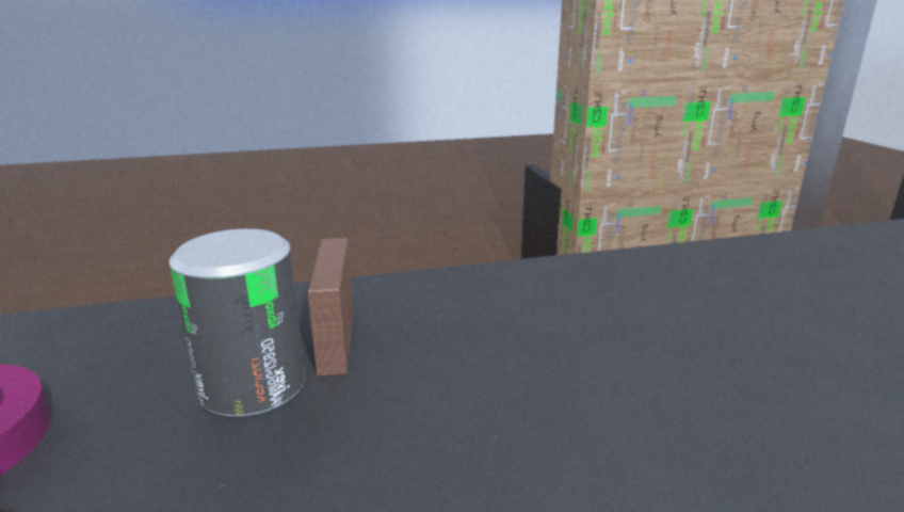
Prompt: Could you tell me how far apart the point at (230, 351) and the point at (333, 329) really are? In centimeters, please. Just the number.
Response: 8

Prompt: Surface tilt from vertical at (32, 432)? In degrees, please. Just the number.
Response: 0

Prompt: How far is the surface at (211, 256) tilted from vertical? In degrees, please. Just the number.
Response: 90

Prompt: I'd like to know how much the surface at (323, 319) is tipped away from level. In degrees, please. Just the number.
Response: 90

